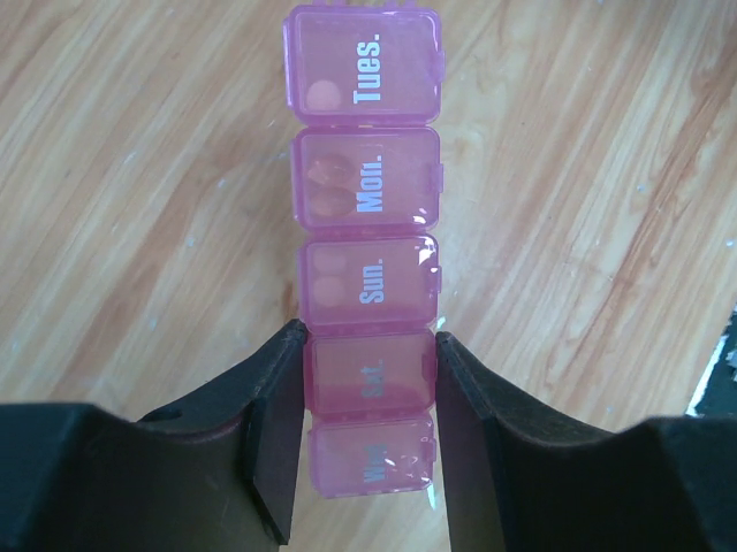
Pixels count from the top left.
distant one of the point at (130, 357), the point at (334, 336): the point at (130, 357)
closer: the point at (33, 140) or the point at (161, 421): the point at (161, 421)
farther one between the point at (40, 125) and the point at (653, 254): the point at (653, 254)
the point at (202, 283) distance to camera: 20.0 centimetres
